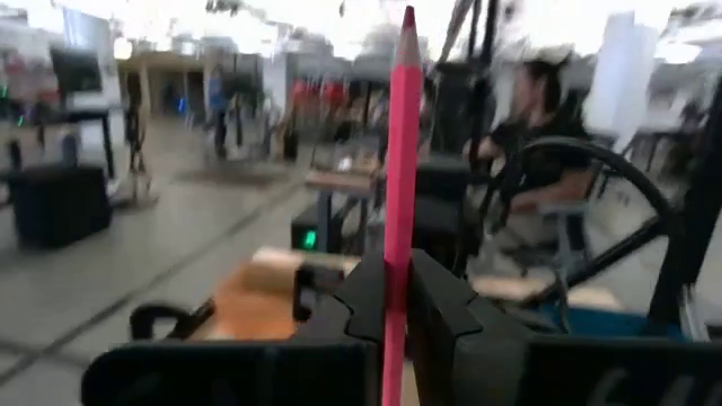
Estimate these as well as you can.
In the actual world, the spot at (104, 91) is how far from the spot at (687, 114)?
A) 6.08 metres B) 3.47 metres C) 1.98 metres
A
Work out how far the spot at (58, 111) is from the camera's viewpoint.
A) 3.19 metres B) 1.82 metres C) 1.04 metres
A
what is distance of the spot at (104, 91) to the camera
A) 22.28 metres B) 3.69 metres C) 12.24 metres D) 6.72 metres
B
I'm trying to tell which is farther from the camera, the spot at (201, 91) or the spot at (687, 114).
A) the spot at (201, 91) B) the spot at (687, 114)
A
